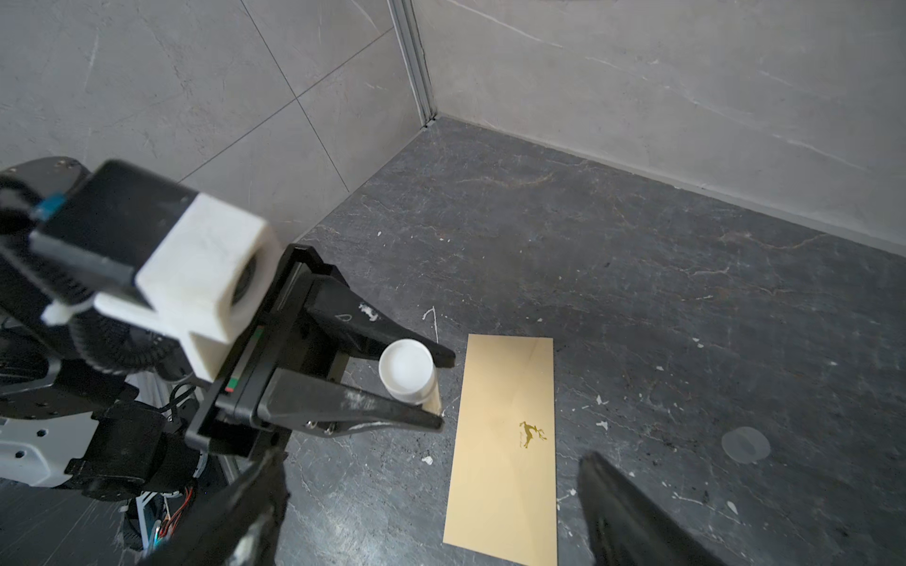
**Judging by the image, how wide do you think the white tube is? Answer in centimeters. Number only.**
2.4

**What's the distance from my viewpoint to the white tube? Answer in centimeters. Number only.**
13.9

